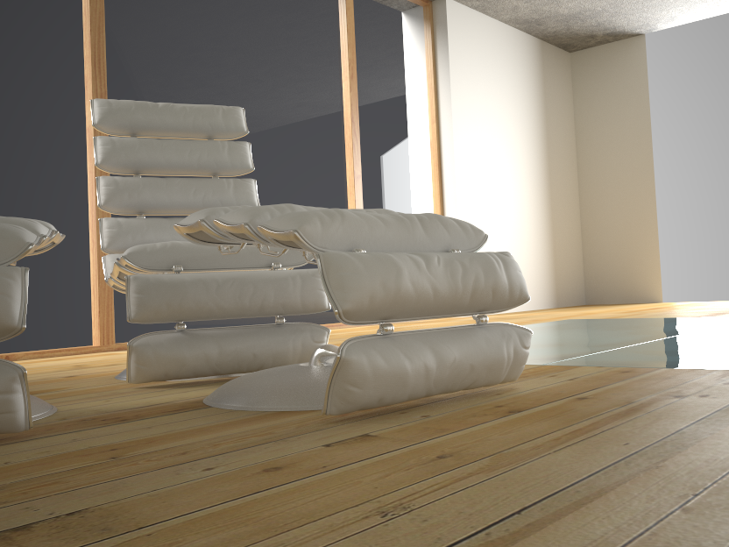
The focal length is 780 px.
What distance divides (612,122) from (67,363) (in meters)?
5.66

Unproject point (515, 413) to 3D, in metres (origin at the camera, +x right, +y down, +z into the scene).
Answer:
(0.27, 0.25, 1.37)

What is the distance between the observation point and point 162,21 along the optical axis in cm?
410

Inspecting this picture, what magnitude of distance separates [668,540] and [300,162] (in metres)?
4.30

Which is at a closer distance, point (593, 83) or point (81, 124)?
point (81, 124)

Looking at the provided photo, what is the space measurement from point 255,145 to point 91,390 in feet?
8.80

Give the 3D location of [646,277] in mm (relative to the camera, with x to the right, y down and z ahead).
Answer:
(2562, 36, 7024)

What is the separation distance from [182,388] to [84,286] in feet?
6.23

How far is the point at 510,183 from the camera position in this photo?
6.46 metres

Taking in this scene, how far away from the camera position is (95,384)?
2243 millimetres

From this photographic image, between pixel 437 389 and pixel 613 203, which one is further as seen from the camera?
pixel 613 203

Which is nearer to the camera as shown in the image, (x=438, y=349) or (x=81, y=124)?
(x=438, y=349)

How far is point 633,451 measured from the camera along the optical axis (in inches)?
40.4

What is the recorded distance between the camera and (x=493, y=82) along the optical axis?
6351mm

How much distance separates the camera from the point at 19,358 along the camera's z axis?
3432 mm

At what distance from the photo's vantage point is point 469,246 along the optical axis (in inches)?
68.8

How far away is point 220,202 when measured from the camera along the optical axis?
2798mm

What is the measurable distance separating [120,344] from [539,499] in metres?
3.29

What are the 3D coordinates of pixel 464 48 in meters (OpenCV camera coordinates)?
(0.79, -1.77, 6.05)

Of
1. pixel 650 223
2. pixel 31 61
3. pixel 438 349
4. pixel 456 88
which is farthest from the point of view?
pixel 650 223

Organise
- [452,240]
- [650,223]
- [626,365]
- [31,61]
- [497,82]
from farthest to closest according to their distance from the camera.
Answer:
[650,223] > [497,82] > [31,61] > [626,365] > [452,240]

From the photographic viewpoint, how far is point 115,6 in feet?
12.8

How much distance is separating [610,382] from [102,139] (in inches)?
75.0
